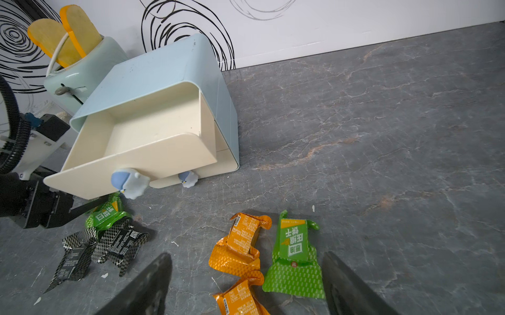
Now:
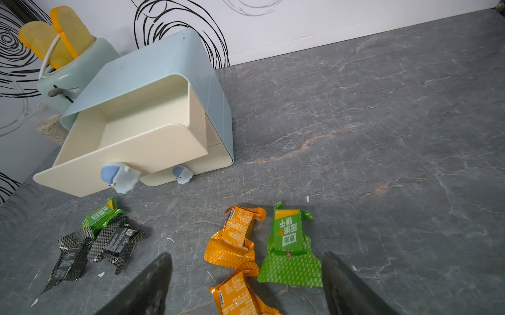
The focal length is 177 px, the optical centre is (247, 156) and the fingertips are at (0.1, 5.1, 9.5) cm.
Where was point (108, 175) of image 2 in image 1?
[118, 181]
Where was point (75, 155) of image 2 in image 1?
[85, 160]
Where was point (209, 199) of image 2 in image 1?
[214, 204]
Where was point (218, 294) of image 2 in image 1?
[223, 302]
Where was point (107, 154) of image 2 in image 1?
[118, 160]
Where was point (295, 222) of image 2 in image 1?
[301, 232]
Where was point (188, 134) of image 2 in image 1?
[199, 142]
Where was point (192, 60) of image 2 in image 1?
[202, 67]
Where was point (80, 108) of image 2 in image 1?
[90, 111]
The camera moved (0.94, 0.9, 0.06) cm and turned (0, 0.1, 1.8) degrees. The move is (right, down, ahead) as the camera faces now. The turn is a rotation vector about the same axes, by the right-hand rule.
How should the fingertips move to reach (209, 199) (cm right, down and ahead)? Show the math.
Same point in image 1: (214, 204)
Lens distortion: small
Corrected for the turn = (214, 204) rotated by (0, -0.1, -1.8) degrees = (215, 205)
Disparity in x = 215 - 209 = 6 px, too small to triangulate
Estimated depth ≈ 28.2 cm
Right of the camera ≈ -6.0 cm
Down from the camera ≈ 6.4 cm
Offset = (right, down, depth) - fingertips = (-6.0, 6.4, 28.2) - (0.1, 5.1, 9.5) = (-6.1, 1.3, 18.7) cm
Is that point where the fingertips would close? no
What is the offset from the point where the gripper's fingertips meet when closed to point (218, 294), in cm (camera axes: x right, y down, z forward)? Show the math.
Same point in image 1: (223, 302)
Lens distortion: small
Corrected for the turn = (223, 302) rotated by (0, -0.1, -1.8) degrees = (227, 303)
Disparity in x = 227 - 218 = 9 px, too small to triangulate
Estimated depth ≈ 19.4 cm
Right of the camera ≈ -3.1 cm
Down from the camera ≈ 14.2 cm
Offset = (right, down, depth) - fingertips = (-3.1, 14.2, 19.4) - (0.1, 5.1, 9.5) = (-3.2, 9.1, 9.9) cm
Is that point where the fingertips would close? no
